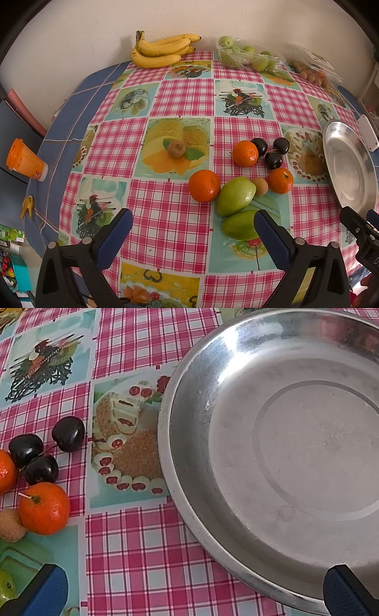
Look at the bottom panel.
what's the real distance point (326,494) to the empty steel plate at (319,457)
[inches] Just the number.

1.1

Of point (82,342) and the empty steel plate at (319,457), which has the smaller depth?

empty steel plate at (319,457)

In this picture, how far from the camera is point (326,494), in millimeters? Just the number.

183

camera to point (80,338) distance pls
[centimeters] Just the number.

28.9

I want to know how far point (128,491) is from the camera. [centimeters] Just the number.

20.4

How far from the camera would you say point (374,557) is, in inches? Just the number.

6.2

